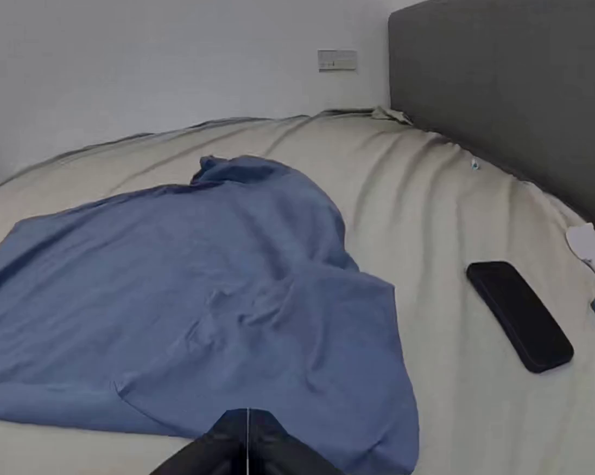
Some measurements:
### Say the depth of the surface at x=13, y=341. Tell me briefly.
About 23.1 centimeters.

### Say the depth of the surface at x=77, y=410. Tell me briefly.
About 17.5 centimeters.

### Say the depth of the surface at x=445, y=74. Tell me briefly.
About 89.7 centimeters.

